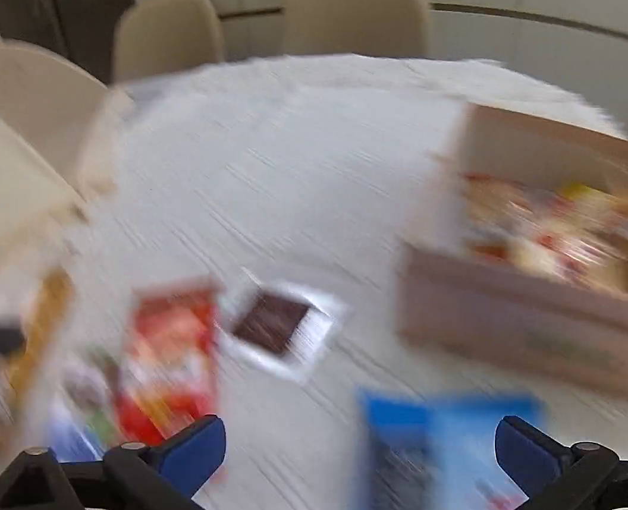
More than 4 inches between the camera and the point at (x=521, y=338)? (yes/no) yes
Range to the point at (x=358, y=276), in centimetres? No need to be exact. 30
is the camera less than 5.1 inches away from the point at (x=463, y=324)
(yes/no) no
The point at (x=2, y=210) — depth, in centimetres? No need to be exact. 38
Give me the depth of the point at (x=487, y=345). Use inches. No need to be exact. 9
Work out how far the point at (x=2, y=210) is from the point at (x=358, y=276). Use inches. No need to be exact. 15
